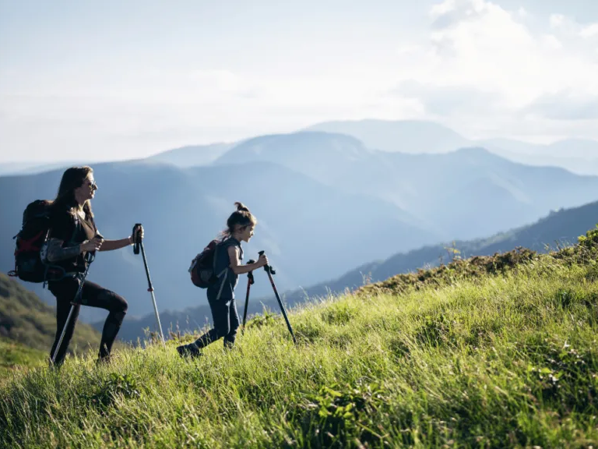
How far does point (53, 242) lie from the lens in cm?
565

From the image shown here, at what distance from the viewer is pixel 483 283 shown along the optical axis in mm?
6756

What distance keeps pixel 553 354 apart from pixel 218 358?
3.47 m

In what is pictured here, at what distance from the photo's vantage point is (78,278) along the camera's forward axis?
19.8ft

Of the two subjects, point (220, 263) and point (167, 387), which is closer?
point (167, 387)

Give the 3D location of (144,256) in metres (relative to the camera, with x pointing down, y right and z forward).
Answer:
(0.54, -2.56, 7.34)

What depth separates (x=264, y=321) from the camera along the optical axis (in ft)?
25.9

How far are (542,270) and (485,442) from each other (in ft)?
14.4

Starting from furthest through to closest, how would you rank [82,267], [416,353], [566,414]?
1. [82,267]
2. [416,353]
3. [566,414]

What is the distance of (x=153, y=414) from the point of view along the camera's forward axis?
412 centimetres

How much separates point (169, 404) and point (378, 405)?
207cm

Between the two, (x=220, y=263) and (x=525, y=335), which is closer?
(x=525, y=335)

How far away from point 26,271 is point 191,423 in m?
3.27

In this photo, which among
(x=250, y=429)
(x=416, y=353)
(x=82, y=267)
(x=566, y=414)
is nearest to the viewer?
(x=566, y=414)

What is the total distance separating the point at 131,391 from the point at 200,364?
0.77 meters

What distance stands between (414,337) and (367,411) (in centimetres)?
131

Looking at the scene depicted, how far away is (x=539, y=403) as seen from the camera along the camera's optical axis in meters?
2.99

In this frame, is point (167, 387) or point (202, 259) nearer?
point (167, 387)

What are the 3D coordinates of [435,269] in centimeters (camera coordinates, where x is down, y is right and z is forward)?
(95, 291, 936)

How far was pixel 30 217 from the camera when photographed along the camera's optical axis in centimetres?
572

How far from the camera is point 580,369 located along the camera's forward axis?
10.7 feet

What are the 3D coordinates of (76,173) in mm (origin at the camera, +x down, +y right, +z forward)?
(-705, -3078, 6141)

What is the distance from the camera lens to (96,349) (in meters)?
7.14
